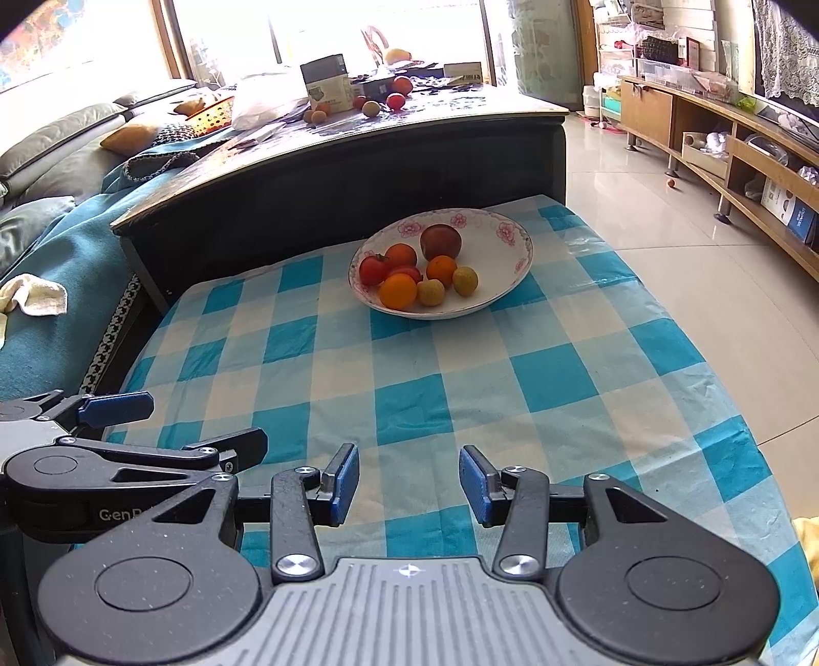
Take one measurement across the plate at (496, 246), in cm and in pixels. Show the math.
Real size: about 17.8 cm
Opposite edges: (349, 283), (532, 246)
Apparent size = sqrt((532 - 349)^2 + (283 - 246)^2) = 187 px
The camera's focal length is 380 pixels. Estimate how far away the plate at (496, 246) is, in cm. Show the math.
Depth = focal length * real size / apparent size = 380 * 17.8 / 187 = 36.2 cm
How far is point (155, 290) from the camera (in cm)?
50.5
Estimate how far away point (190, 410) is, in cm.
32.7
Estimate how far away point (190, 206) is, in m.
0.409
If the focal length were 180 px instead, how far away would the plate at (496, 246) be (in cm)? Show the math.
Depth = focal length * real size / apparent size = 180 * 17.8 / 187 = 17.1 cm
